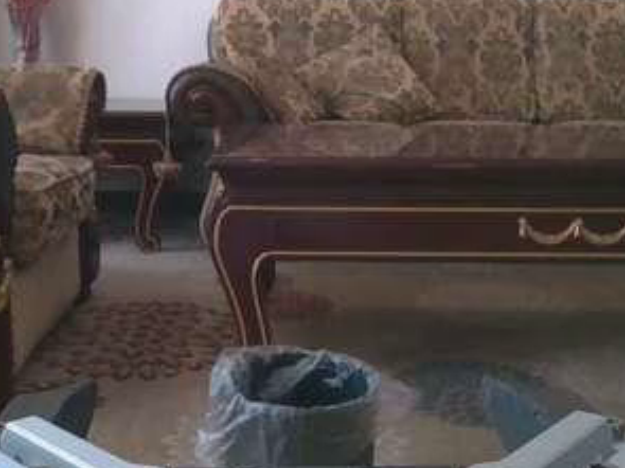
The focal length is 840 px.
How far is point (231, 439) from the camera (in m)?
1.079
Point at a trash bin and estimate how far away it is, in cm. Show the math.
Position in the image: (253, 420)
Endpoints: (208, 407), (376, 407)
Span in the image = 376 - 208 = 168 px
Physical span ≈ 21.9 cm
Depth = focal length × physical span / span in the image = 840 × 21.9 / 168 = 109.5 cm
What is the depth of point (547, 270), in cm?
263.2
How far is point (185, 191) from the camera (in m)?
3.604
